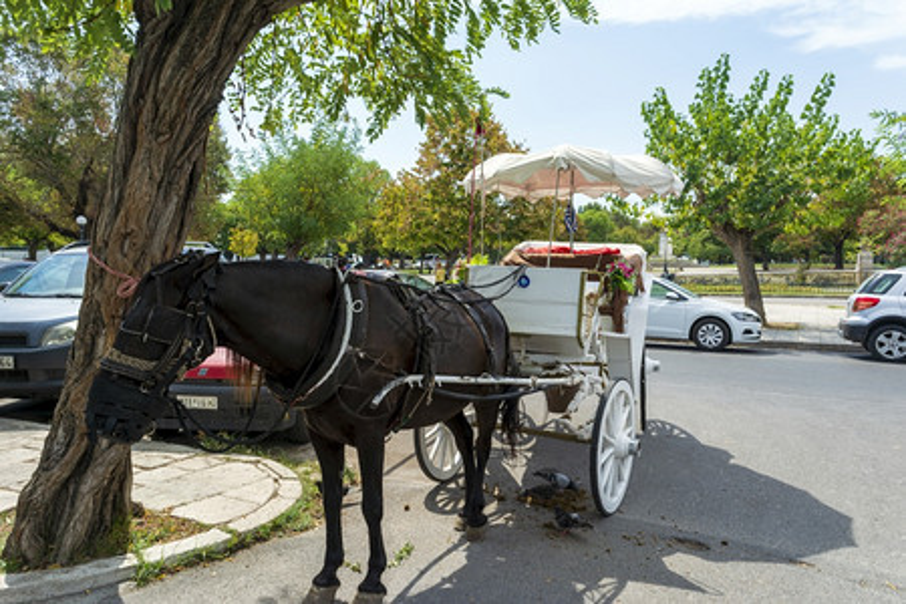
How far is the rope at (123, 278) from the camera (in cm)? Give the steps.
Edge pixels: (88, 251), (138, 284)
Actual size ≈ 31.7 cm
Apparent size = √((138 − 88)² + (284 − 251)²) = 60 px
Focal length ≈ 610 px
Distance from the camera = focal length × actual size / apparent size = 610 × 31.7 / 60 = 322.3 cm
